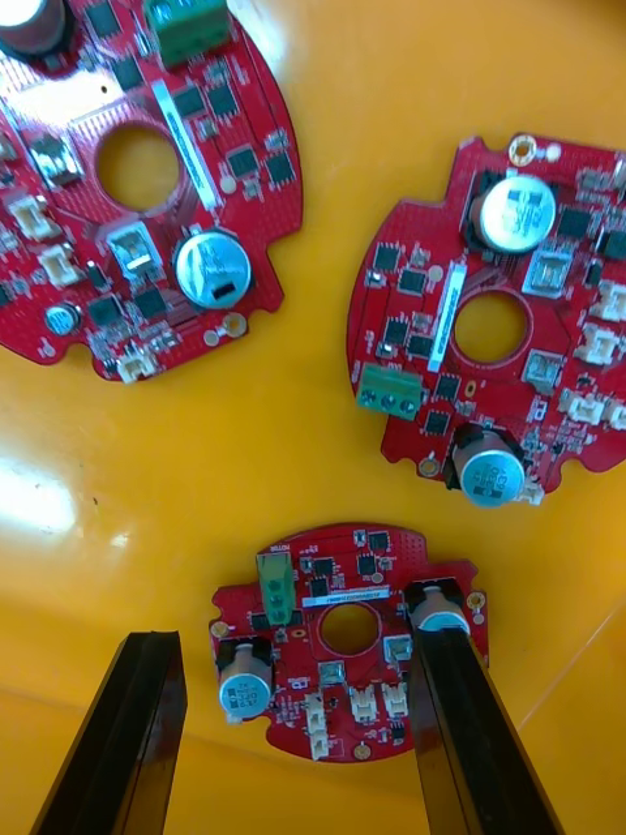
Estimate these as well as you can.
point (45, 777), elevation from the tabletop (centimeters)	2.1
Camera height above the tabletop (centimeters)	13.7
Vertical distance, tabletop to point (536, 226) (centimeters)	2.3
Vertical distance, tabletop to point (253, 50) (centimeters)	0.0
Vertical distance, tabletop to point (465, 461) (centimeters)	2.2
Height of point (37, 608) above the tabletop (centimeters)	0.0
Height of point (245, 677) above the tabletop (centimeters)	2.3
